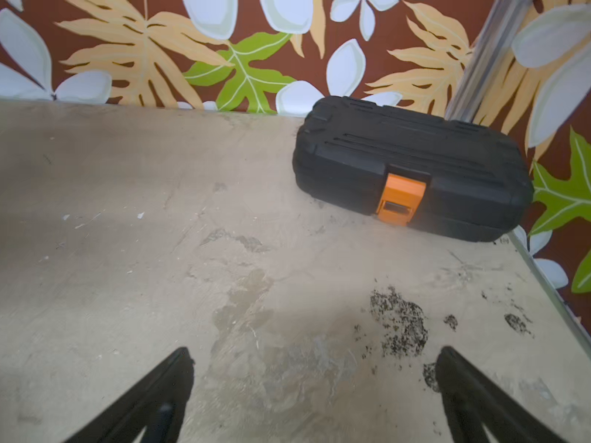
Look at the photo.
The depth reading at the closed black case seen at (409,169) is 232 mm.
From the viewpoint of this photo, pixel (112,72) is 437 mm away.
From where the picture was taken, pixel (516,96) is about 341 mm away.
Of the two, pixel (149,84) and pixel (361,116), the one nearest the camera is pixel (361,116).
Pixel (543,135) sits 298 mm from the camera.
